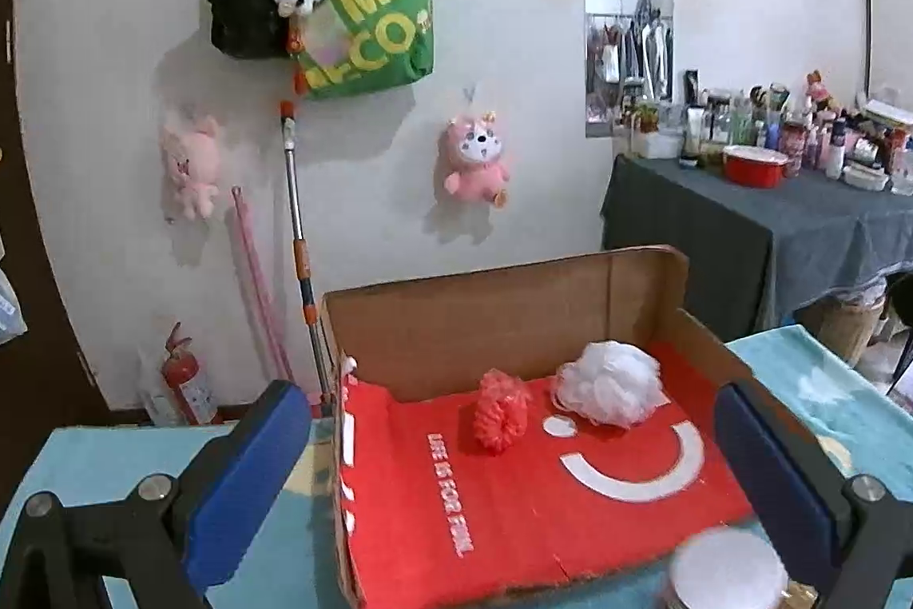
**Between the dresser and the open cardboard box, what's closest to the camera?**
open cardboard box

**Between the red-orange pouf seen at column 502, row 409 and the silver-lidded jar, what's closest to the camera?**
silver-lidded jar

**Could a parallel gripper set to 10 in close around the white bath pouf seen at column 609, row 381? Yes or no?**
yes

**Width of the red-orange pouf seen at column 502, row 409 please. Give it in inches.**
2.0

